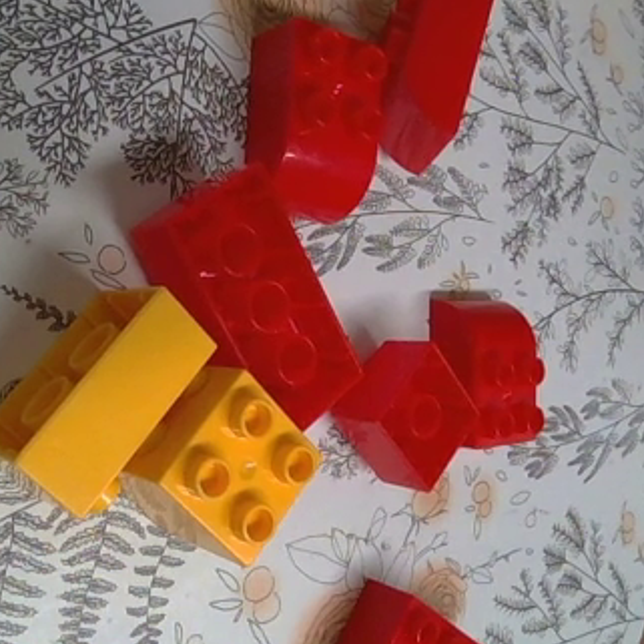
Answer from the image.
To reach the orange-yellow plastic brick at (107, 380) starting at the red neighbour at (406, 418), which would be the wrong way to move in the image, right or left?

Right.

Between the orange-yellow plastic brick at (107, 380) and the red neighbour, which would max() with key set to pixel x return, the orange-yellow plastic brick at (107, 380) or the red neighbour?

The red neighbour.

